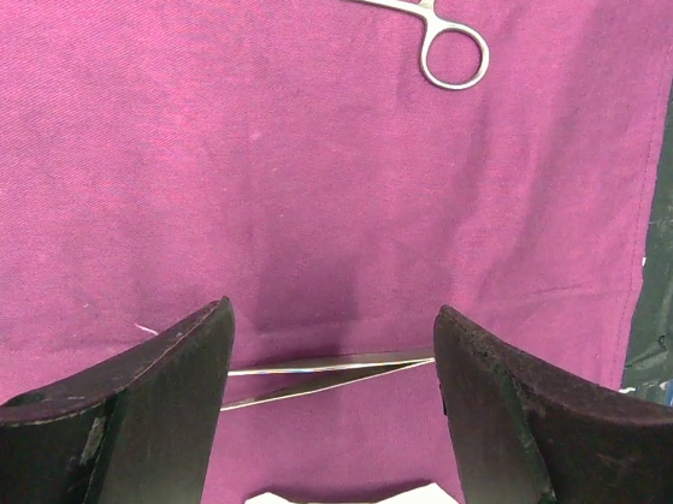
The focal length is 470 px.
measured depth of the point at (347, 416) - 21.6 cm
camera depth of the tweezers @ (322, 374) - 20.6 cm
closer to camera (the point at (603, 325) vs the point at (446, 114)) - the point at (446, 114)
